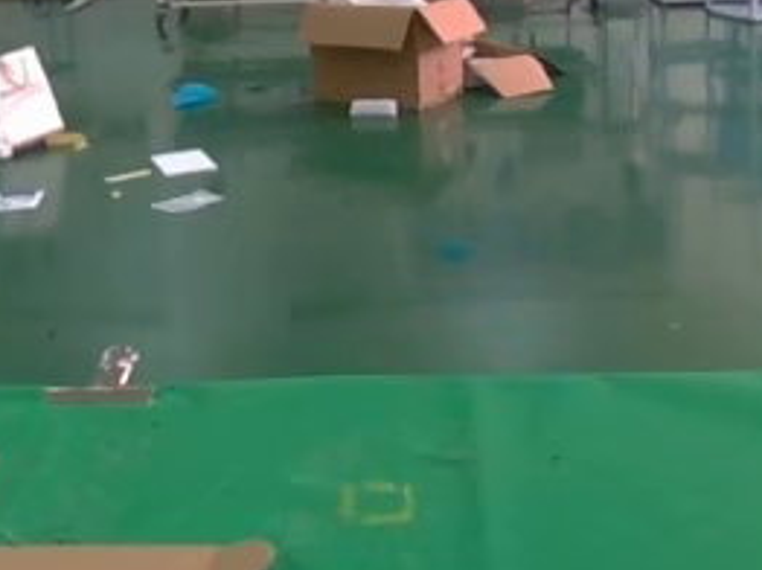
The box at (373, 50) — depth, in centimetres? The camera is 431.3 centimetres from the box at (373, 50).
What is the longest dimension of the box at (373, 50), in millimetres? Estimated 587 millimetres.
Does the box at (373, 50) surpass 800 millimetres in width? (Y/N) N
